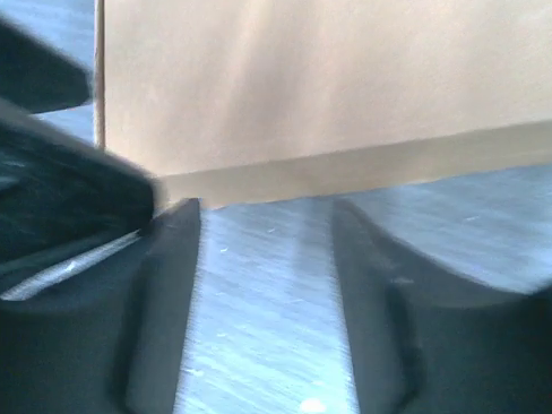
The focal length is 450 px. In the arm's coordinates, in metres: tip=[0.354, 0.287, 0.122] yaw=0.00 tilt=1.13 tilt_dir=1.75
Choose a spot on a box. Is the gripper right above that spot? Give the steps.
Box: pixel (311, 34)
Where the gripper would land: (300, 215)
Gap right in the image ~ 0.007 m
Gap up in the image ~ 0.082 m
Image right, in the arm's axes = (cos(yaw), sin(yaw)) = (cos(0.00), sin(0.00)) = (1.000, 0.000)
Image up, in the arm's axes = (-sin(yaw), cos(yaw)) = (0.000, 1.000)
Move = gap right * image right + gap up * image up = 0.007 * (1.000, 0.000) + 0.082 * (0.000, 1.000) = (0.007, 0.082) m
Goal = tip + move = (0.354, 0.287) + (0.007, 0.082) = (0.361, 0.369) m
Length of the move = sqrt(0.007**2 + 0.082**2) = 0.082 m
Lined up (within 0.02 m)? 0.082 >= 0.02, so no
